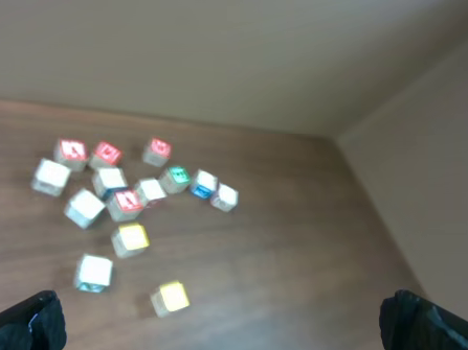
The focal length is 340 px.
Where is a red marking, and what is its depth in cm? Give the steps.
Location: (107, 152)
Edges: (97, 145), (119, 160)
Size in pixels = √((119 - 97)² + (160 - 145)²) = 27 px
Physical size ≈ 3.5 cm
Distance from the camera = focal length × physical size / size in pixels = 340 × 3.5 / 27 = 44.1 cm
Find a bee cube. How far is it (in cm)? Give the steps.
Location: (170, 301)
Edges: (152, 305), (184, 291)
Size in pixels = √((184 - 152)² + (305 - 291)²) = 35 px
Physical size ≈ 4.3 cm
Distance from the camera = focal length × physical size / size in pixels = 340 × 4.3 / 35 = 41.8 cm
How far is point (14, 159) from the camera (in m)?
0.423
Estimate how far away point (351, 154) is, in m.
1.005
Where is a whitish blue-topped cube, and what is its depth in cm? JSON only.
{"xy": [204, 182], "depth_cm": 55.6}
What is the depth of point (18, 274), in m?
0.359
